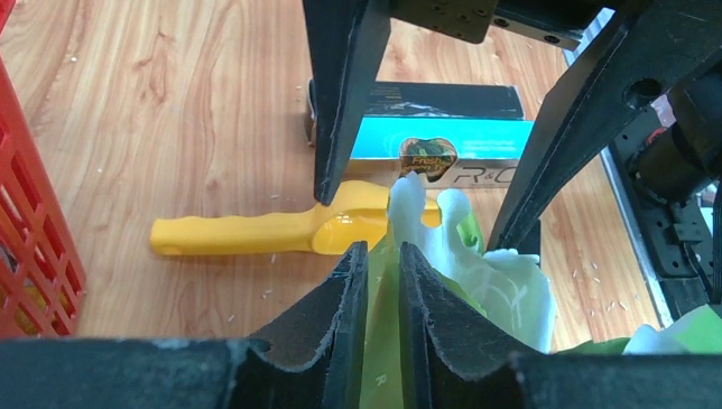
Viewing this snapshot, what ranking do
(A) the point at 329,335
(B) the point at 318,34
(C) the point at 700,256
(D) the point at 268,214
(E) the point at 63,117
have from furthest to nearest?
(C) the point at 700,256
(E) the point at 63,117
(D) the point at 268,214
(B) the point at 318,34
(A) the point at 329,335

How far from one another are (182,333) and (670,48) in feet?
1.051

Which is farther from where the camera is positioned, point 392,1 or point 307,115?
point 307,115

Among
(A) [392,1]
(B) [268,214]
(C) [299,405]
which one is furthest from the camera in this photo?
(B) [268,214]

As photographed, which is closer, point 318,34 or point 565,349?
point 318,34

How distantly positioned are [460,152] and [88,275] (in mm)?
287

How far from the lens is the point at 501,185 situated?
0.432 m

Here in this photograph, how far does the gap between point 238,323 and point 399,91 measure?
0.224 m

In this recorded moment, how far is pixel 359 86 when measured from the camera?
0.165 metres

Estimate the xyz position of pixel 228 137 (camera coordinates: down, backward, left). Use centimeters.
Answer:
(-5.7, -41.5, 11.2)

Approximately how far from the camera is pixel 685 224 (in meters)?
0.433

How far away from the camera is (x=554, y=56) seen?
21.39 inches

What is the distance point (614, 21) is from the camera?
127 millimetres

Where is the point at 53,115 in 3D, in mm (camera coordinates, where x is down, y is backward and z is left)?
(-71, -397, 246)

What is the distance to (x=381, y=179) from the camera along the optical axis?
399 mm

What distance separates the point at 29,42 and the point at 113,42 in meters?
0.066

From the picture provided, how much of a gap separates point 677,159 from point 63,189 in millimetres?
502

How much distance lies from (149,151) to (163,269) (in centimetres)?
10.3

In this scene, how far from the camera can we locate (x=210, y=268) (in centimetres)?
35.8

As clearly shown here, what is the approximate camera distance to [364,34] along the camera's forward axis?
0.148m

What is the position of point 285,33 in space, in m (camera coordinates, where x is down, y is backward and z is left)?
(-0.172, -0.487, 0.075)

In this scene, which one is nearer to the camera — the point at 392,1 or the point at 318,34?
the point at 318,34

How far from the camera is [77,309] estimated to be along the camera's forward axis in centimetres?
31.3
